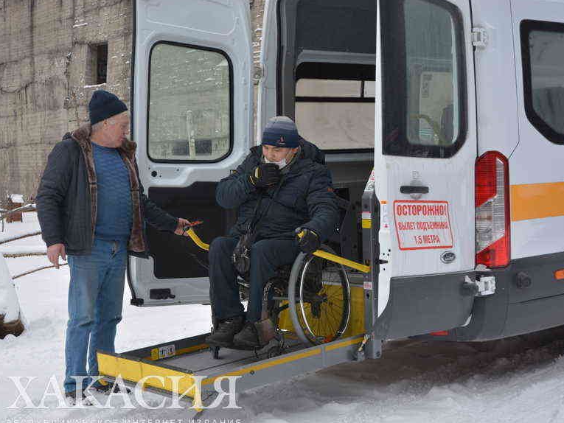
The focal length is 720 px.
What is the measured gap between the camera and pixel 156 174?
4.58 metres

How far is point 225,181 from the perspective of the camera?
166 inches

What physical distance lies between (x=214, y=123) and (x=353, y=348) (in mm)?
1936

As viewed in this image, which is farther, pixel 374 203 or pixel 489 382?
pixel 489 382

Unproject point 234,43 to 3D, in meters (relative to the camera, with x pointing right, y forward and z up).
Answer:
(-0.32, 4.91, 1.14)

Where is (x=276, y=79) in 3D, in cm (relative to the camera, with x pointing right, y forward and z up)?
(-4, 505, 92)

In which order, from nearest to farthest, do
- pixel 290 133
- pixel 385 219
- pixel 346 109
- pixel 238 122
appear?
pixel 385 219, pixel 290 133, pixel 238 122, pixel 346 109

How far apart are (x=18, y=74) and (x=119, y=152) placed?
15613 mm

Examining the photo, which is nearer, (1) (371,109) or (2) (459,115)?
(2) (459,115)

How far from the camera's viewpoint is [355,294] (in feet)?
13.8

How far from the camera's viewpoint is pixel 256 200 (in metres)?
4.19

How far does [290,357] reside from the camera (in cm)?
347

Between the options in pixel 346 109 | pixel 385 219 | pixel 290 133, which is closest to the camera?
pixel 385 219

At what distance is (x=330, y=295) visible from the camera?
4152 mm

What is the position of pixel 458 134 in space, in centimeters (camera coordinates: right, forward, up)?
(90, 368, 39)

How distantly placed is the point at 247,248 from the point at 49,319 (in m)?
3.04

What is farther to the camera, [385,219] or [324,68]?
[324,68]

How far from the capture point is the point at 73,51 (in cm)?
1658

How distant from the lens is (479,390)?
4070 mm

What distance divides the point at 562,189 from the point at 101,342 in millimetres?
2746

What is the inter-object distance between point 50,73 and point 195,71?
13652 mm

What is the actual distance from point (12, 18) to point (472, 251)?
1745 cm

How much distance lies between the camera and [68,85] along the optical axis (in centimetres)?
1670
